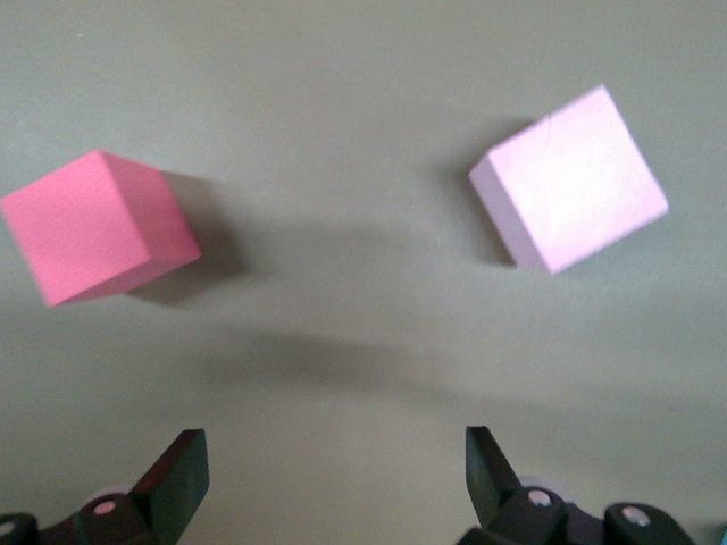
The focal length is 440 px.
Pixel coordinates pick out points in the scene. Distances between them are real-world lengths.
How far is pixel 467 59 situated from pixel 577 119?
8.4 cm

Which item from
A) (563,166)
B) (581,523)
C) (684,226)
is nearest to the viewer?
(581,523)

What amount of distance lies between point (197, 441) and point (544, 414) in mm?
209

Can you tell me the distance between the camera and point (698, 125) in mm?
249

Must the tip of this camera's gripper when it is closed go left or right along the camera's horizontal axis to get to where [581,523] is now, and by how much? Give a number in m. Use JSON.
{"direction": "right", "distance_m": 0.061}

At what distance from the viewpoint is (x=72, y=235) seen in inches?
8.80

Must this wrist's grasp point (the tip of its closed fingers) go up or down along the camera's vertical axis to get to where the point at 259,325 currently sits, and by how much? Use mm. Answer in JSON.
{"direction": "up", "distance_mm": 28}

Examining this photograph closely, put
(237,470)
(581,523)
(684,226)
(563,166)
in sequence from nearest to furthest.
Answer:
(581,523), (563,166), (684,226), (237,470)

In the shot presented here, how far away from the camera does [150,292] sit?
0.913ft

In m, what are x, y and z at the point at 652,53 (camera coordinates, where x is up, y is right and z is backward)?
(0.126, 0.163, -0.248)

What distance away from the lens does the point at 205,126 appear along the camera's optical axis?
0.267 metres

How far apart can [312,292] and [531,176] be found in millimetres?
140

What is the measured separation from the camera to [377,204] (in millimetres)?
264

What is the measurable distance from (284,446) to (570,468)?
178 millimetres

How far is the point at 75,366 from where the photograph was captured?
0.285 m

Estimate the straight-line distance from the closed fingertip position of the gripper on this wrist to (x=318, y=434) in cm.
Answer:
12.2

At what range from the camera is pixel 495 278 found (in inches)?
10.35

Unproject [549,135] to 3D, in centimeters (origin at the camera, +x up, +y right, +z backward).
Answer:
(6.5, 8.6, -20.5)

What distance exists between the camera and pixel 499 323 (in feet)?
0.868

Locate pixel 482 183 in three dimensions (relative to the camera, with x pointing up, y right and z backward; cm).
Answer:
(5.0, 6.4, -23.9)

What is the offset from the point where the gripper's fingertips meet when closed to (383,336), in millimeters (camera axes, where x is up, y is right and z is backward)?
(22, 22, -106)

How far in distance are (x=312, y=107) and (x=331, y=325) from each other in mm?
132

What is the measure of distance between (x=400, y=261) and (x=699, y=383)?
0.192 m

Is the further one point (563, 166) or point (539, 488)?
point (563, 166)

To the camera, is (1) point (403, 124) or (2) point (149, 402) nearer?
(1) point (403, 124)

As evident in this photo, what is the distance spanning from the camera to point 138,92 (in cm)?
26.8

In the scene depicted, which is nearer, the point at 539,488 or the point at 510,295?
the point at 539,488
